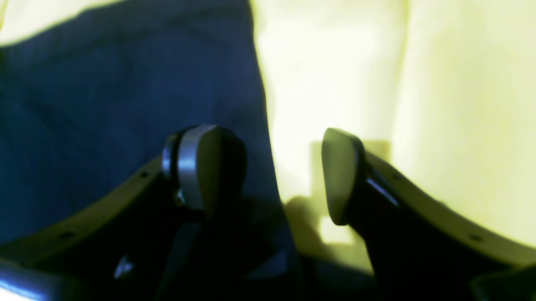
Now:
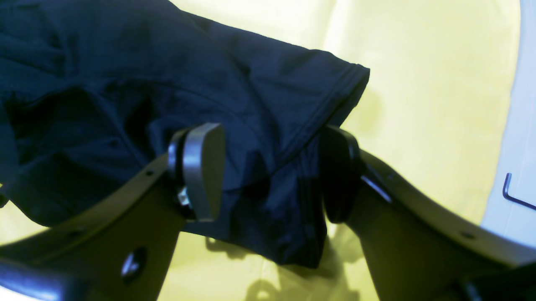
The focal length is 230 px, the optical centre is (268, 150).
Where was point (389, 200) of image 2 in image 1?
on the gripper
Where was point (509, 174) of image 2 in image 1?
out of view
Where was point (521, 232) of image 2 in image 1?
out of view
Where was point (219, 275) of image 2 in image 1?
out of view
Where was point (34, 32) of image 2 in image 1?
out of view
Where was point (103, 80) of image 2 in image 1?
out of view
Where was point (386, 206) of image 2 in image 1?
on the gripper
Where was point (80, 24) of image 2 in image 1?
out of view
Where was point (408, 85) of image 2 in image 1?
out of view
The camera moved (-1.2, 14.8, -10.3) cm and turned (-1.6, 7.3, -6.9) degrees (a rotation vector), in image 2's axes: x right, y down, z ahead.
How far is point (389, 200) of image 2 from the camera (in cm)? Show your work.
Same point in image 1: it moves with the camera, so can't triangulate
Estimated depth ~ 6.9 cm
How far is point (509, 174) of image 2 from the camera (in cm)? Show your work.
Same point in image 1: out of view, so can't triangulate
Estimated depth ~ 23.5 cm
